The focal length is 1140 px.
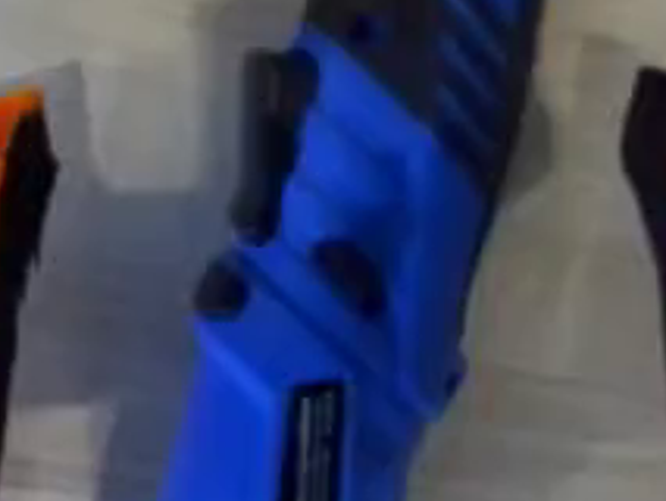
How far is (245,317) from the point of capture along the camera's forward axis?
201 mm

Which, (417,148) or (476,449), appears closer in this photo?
(417,148)

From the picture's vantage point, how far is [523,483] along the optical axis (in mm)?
264

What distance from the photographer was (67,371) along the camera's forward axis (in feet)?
0.78

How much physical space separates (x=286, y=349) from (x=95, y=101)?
0.211 feet

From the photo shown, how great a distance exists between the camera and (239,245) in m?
0.20

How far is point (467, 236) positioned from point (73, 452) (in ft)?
0.31

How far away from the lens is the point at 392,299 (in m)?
0.20

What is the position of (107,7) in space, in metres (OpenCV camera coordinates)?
(-0.044, -0.047, 0.219)

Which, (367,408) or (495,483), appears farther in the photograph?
(495,483)

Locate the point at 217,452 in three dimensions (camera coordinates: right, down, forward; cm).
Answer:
(-2.2, 3.7, 21.9)

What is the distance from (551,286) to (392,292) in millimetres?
63

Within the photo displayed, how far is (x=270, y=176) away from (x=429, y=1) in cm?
4.1

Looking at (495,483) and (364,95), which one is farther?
(495,483)

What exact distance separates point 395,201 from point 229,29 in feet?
0.18

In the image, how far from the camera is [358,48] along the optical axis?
0.19m

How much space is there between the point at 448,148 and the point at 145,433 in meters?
0.09

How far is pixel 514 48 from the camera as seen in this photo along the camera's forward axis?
0.20m

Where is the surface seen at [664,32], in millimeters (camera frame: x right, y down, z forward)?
(71, -47, 244)

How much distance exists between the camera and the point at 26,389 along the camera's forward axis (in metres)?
0.24

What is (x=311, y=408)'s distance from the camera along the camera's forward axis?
20.4cm
